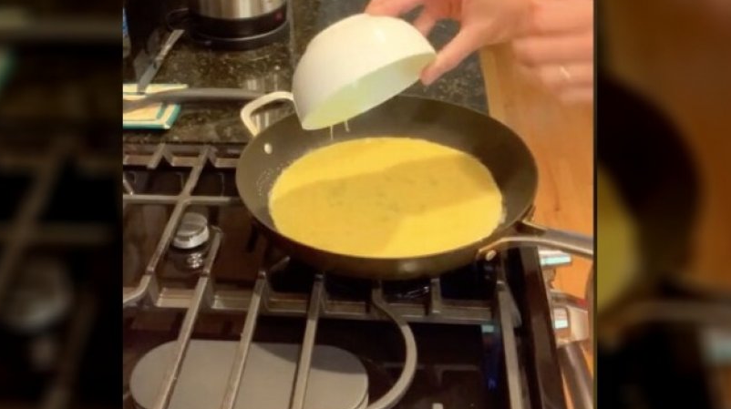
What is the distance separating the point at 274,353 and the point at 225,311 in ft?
0.22

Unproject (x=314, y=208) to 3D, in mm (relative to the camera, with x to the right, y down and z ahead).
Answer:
(-41, 3, 721)

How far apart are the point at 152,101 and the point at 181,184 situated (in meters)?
0.15

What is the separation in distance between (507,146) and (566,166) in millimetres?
125

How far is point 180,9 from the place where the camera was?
1118 mm

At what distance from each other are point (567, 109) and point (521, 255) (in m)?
0.25

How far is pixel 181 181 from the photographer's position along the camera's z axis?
82 cm

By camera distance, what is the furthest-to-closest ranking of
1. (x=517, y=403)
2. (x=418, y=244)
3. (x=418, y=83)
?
(x=418, y=83)
(x=418, y=244)
(x=517, y=403)

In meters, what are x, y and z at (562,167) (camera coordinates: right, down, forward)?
(0.19, -0.04, 0.87)

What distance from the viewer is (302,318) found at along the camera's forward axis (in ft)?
2.16

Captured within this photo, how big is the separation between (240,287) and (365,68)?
191 mm

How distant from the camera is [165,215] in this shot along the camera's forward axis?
769 millimetres

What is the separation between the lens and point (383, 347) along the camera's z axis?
643mm

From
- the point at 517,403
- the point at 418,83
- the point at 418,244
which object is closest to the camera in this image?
the point at 517,403

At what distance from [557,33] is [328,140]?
0.23m

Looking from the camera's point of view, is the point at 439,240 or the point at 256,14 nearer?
the point at 439,240

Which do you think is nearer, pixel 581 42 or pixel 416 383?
pixel 416 383

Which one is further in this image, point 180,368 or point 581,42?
point 581,42

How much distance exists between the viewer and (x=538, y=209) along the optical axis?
80 centimetres

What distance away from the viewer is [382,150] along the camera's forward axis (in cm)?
81

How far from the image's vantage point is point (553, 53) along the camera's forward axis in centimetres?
85

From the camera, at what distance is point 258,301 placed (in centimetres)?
64

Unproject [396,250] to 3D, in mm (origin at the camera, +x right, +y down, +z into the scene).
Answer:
(23, 34, 661)
